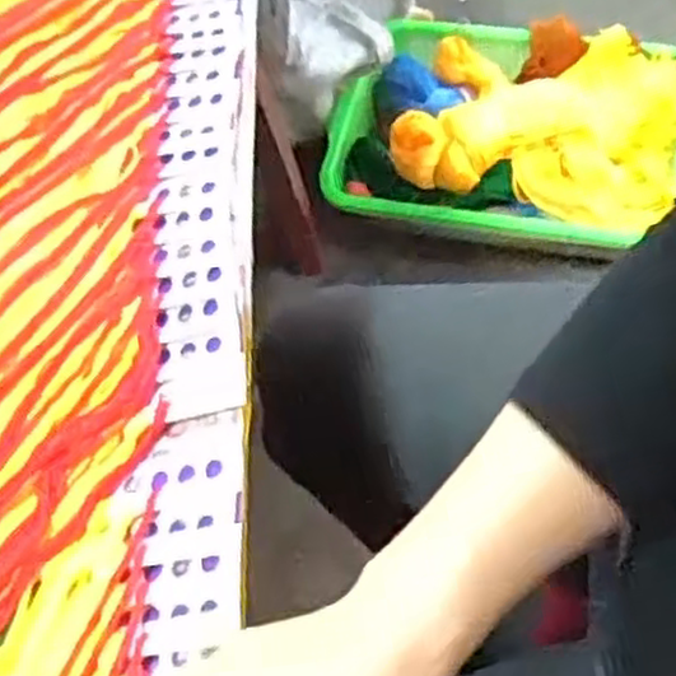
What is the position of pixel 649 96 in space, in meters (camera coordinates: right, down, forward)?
(0.409, -0.317, 1.138)

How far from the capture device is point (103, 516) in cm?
44.6

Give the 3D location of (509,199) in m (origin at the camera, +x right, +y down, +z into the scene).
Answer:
(0.218, -0.176, 1.125)

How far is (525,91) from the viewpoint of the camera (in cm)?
114.2

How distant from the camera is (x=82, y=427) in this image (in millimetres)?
463

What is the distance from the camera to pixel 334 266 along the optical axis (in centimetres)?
127.4

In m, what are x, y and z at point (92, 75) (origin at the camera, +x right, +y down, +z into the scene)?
(-0.148, -0.160, 0.555)

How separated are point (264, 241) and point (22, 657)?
2.798 feet

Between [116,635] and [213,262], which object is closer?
[116,635]

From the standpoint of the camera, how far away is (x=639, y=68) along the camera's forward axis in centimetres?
115.7

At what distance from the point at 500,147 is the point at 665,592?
2.589 feet

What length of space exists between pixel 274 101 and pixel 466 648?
2.907 ft

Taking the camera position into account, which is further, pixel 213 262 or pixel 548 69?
pixel 548 69

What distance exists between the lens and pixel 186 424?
1.517 feet

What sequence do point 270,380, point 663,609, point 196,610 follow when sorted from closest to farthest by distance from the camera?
point 663,609 < point 196,610 < point 270,380

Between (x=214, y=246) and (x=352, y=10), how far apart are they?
724 mm

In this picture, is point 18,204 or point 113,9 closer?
point 18,204

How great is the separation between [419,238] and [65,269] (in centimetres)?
74.0

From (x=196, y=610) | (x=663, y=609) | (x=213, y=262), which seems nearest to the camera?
(x=663, y=609)

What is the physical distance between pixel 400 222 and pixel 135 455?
0.749 m

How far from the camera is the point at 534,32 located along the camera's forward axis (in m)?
1.207

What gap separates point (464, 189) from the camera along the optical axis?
1.108 meters

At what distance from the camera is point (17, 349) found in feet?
1.563
